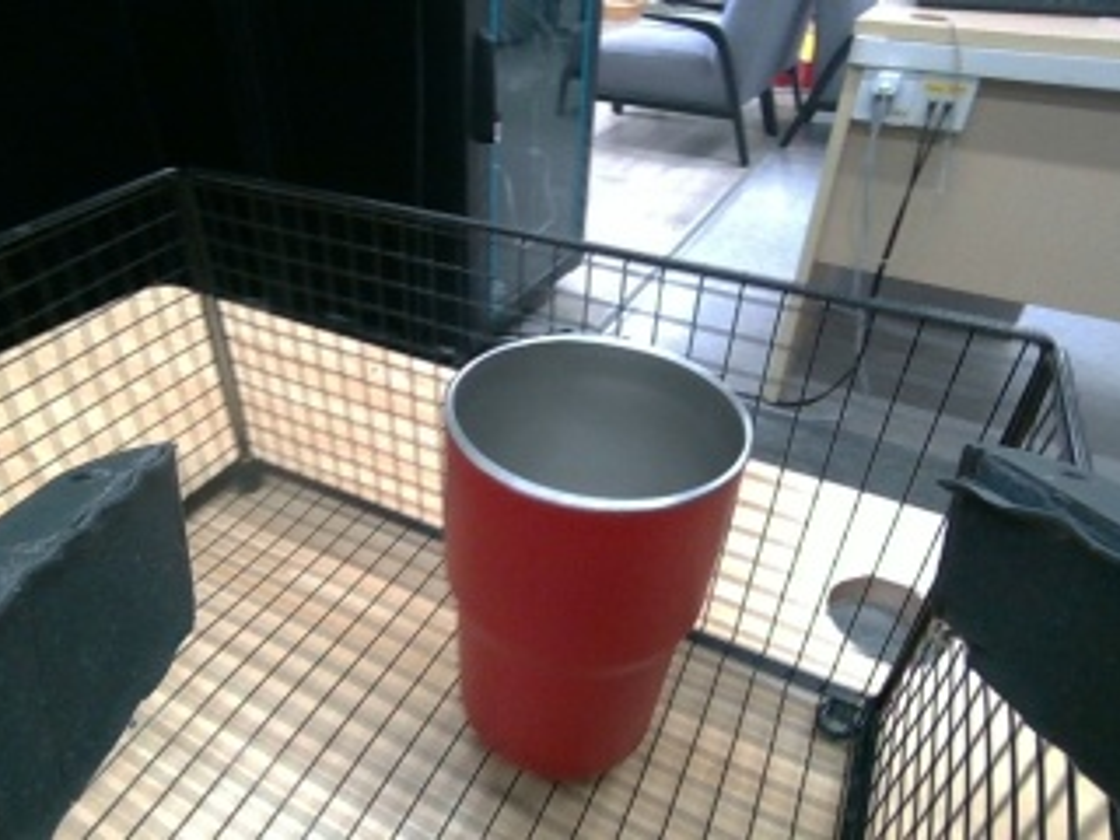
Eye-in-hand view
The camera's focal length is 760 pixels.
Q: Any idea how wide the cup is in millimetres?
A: That'd be about 75 mm.
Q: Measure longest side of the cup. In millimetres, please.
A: Looks like 144 mm.
